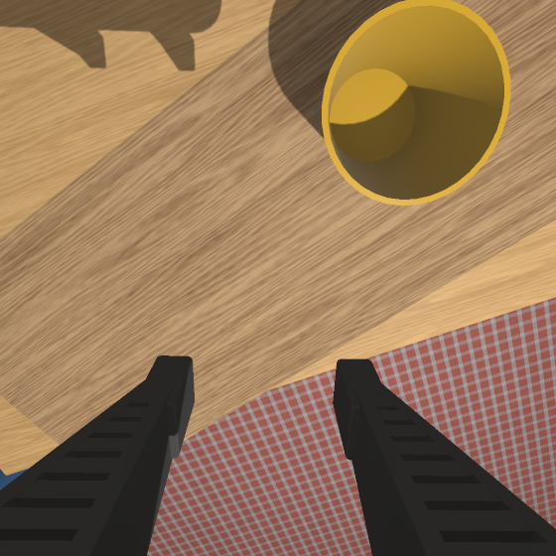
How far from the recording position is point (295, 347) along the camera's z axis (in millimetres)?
311

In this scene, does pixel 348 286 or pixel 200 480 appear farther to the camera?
pixel 200 480

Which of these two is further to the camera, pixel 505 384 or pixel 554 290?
pixel 505 384

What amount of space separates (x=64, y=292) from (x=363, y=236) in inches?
8.98

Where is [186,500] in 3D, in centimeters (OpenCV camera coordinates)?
(-34.6, 84.0, 143.8)

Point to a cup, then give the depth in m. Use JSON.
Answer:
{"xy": [416, 101], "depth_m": 0.244}

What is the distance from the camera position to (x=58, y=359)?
30.7 cm

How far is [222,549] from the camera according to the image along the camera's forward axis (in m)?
1.540

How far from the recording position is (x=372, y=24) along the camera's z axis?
16.5 cm

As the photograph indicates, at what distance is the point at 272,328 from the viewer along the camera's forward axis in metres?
0.304

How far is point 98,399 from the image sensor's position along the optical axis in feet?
1.057

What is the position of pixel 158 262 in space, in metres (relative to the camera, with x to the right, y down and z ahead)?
(-0.088, -0.011, 0.282)

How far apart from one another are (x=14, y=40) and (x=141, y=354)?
0.225m

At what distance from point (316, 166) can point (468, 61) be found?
10.4cm

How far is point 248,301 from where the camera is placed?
295 millimetres

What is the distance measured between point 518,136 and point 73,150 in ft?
0.982

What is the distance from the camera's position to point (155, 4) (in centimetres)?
22.6

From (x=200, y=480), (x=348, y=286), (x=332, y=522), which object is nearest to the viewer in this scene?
(x=348, y=286)
